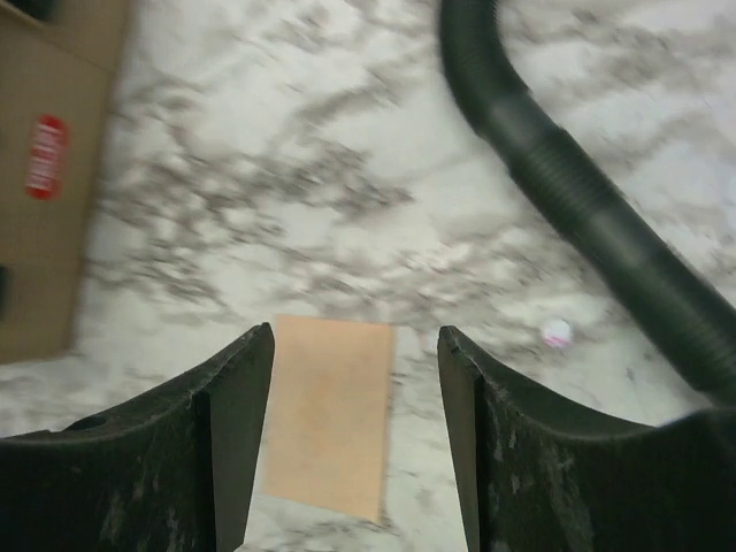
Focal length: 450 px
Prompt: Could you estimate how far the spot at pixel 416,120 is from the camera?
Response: Roughly 0.367 meters.

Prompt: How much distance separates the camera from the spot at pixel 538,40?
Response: Roughly 0.336 meters.

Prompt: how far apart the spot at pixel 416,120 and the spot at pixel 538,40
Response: Roughly 0.107 meters.

